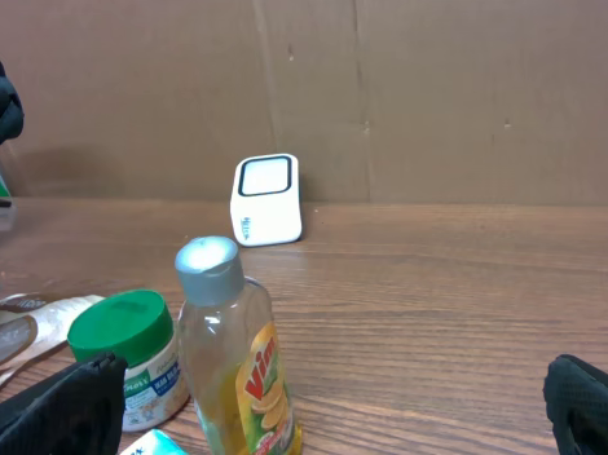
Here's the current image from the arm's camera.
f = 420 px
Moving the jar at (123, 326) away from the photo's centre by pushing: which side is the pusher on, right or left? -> right
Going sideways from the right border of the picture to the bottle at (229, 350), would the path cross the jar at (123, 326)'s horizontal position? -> no
